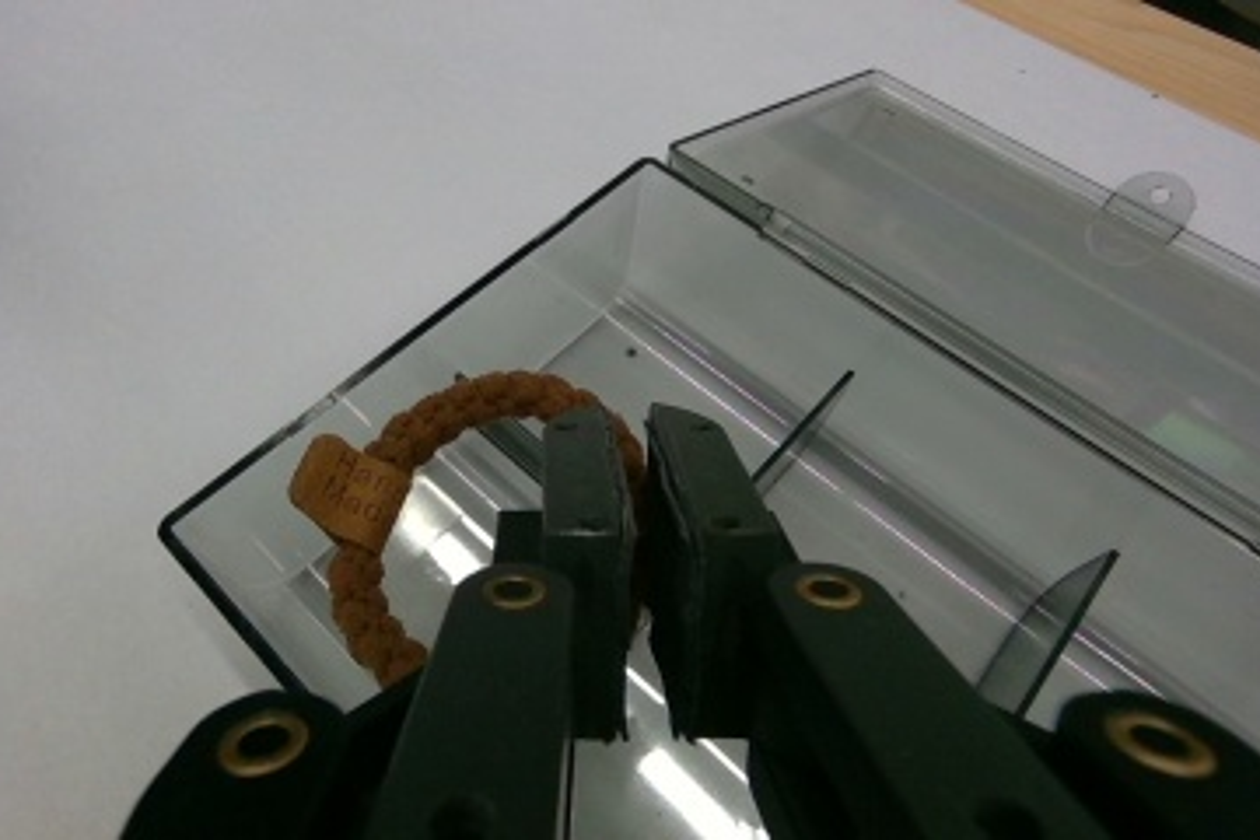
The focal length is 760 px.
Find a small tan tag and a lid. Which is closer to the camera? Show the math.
Small tan tag: at (348, 491), depth: about 9.5 cm
Lid: at (1051, 271), depth: about 20.8 cm
Depths: 9.5 < 20.8
Closer to the camera: small tan tag
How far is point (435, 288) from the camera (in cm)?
20.2
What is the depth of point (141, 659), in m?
0.153
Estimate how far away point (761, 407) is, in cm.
18.2
